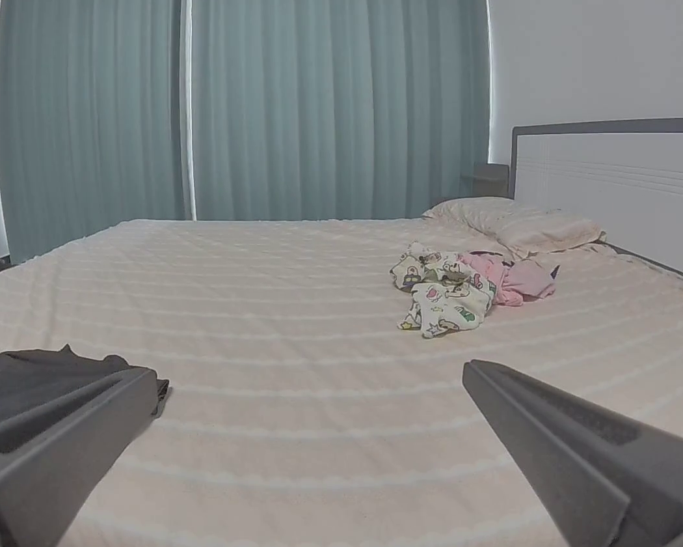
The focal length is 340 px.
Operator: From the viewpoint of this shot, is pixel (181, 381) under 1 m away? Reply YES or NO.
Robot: YES
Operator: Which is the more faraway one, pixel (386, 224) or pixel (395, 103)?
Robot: Pixel (395, 103)
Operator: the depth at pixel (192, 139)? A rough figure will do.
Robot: 1.7 m
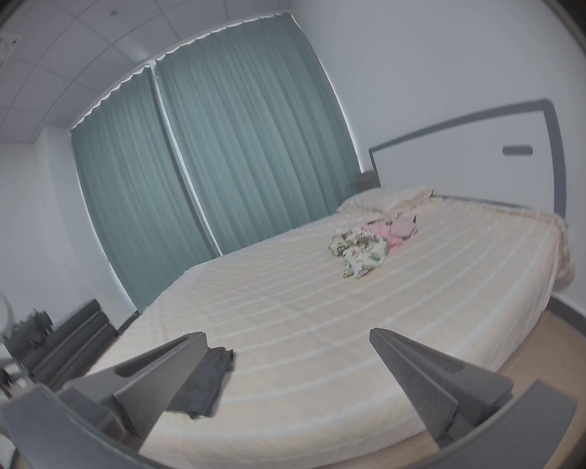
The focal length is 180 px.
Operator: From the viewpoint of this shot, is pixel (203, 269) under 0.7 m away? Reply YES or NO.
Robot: NO
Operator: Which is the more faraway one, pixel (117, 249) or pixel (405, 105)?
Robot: Pixel (117, 249)
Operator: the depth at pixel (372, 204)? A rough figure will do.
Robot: 1.2 m
